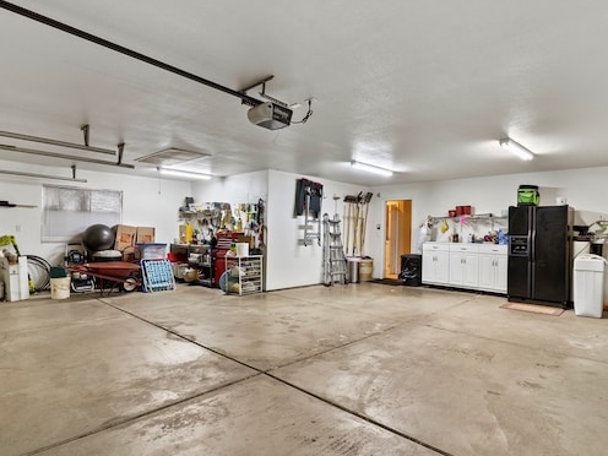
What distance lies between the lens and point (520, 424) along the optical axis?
2.43 metres

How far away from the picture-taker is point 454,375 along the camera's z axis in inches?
128

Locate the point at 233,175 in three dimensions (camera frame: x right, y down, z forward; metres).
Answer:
(-1.74, -1.29, 8.82)

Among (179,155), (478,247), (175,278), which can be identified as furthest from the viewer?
(175,278)

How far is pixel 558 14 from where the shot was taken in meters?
2.13

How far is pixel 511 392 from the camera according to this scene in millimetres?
2912

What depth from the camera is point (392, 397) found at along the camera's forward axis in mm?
2829

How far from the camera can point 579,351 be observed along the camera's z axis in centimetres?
396

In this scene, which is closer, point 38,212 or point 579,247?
point 579,247

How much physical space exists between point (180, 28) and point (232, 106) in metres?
1.49

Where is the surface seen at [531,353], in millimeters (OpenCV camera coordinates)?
(2535, 1398, 3866)

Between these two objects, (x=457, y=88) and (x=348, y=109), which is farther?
(x=348, y=109)

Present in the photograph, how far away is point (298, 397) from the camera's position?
283 centimetres

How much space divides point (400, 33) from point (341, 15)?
0.47 m

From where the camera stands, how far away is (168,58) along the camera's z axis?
2872 millimetres

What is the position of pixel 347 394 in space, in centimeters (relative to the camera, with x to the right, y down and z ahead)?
(36, 136, 289)

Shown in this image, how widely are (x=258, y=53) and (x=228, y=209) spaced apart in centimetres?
611

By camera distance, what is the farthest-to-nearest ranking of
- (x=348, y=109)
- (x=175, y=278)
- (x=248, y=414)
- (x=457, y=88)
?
(x=175, y=278), (x=348, y=109), (x=457, y=88), (x=248, y=414)

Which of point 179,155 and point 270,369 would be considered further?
point 179,155

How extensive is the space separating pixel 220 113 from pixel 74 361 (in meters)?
3.04

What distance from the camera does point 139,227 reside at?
920 cm

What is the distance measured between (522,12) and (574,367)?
131 inches

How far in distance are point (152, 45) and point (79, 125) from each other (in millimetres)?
2822
